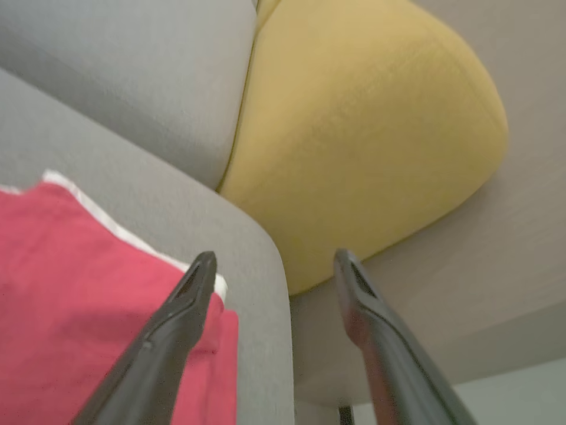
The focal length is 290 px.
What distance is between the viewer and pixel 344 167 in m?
0.419

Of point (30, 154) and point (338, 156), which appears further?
point (338, 156)

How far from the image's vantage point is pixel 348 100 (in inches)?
15.34

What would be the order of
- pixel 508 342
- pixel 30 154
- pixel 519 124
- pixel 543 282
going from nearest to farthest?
pixel 30 154 < pixel 543 282 < pixel 508 342 < pixel 519 124

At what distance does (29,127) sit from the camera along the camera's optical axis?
0.250 m

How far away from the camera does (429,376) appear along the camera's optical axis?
0.194ft

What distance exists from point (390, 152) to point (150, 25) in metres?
0.468

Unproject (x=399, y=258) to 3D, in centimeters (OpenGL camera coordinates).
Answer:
(21.8, -8.6, -54.8)

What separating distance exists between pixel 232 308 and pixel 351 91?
0.305 m

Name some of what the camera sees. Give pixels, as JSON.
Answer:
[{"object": "garment", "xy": [40, 307]}]

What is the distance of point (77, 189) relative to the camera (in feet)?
0.782

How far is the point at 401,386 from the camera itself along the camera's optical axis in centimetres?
5.8

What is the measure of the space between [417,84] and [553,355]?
48.8 cm

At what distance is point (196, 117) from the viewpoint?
48.8 centimetres

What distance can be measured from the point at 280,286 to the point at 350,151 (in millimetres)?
205

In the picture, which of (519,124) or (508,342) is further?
(519,124)

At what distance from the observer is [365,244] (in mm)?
525

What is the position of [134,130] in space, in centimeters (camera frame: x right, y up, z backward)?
(-21.0, 11.6, -41.1)
